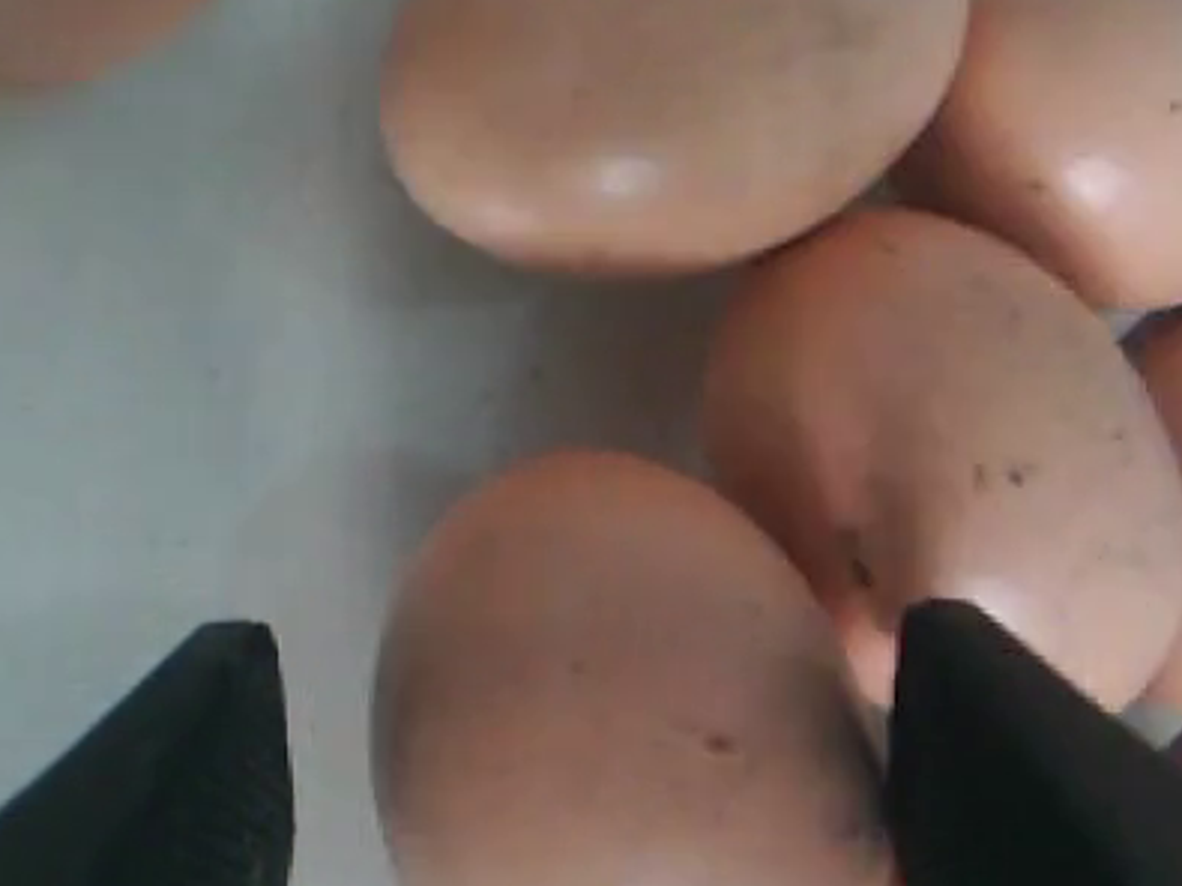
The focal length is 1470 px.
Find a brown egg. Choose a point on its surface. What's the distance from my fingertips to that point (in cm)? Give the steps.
Where the fingertips would meet: at (586, 727), depth ≈ 12.0 cm
Brown egg: at (626, 758), depth ≈ 10.9 cm
Ahead = object depth − fingertip depth = 10.9 − 12.0 = -1.1 cm
Right of the fingertips ≈ 0.3 cm
Down from the fingertips ≈ -0.1 cm
Total distance = √(ahead² + right² + down²) = √((-1.1)² + 0.3² + (-0.1)²) = 1.1 cm
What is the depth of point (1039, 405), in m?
0.13
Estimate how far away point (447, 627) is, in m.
0.12
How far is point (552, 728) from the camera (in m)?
0.11
